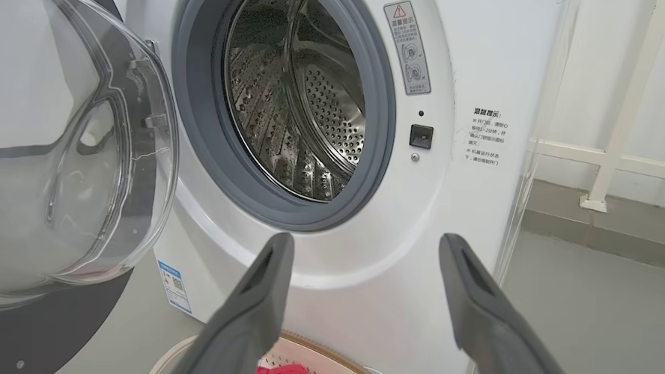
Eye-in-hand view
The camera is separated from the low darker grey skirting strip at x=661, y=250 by 94.1cm.
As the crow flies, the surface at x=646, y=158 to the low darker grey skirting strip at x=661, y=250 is 31.7cm.
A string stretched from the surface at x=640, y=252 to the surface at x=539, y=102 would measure 101.1cm.
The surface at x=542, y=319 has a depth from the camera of 77.8cm.
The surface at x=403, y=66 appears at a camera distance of 35.5cm.
